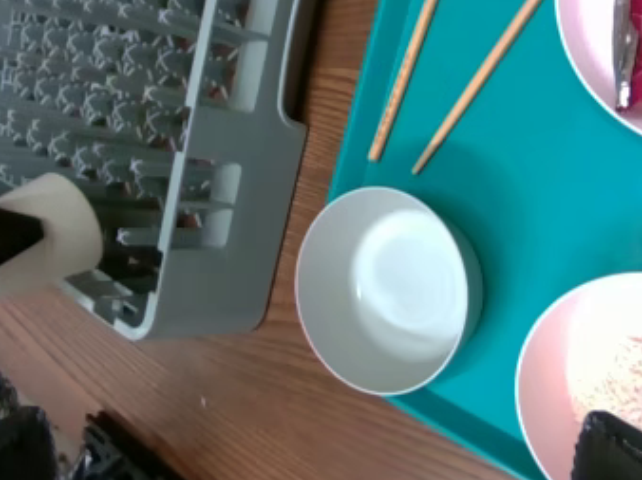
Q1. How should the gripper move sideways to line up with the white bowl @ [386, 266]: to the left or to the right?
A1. Right.

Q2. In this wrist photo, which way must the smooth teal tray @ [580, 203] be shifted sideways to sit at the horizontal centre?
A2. Left.

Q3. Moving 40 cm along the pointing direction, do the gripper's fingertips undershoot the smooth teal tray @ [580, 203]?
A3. No.

